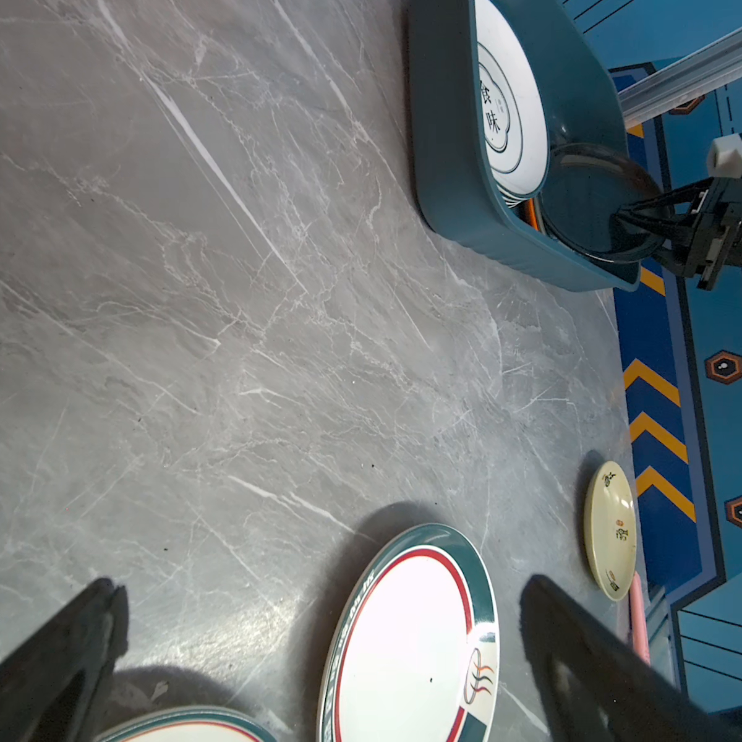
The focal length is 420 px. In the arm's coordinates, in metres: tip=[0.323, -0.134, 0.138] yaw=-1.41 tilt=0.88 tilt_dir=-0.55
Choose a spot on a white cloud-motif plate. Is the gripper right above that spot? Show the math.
White cloud-motif plate: pixel (409, 684)
Where the gripper would land: (145, 520)
Error right in the image: about 0.183 m
Error up in the image: about -0.124 m
Image right, in the arm's axes = (cos(yaw), sin(yaw)) = (cos(-1.41), sin(-1.41)) = (0.160, -0.987)
Image up, in the arm's axes = (-sin(yaw), cos(yaw)) = (0.987, 0.160)
Move = error right * image right + error up * image up = 0.183 * (0.160, -0.987) + (-0.124) * (0.987, 0.160) = (-0.093, -0.200) m
New position = tip + move = (0.323, -0.134) + (-0.093, -0.200) = (0.230, -0.334) m
Distance to move = sqrt((-0.093)^2 + (-0.200)^2) = 0.221 m
Lined up (within 0.02 m)? 0.221 >= 0.02, so no
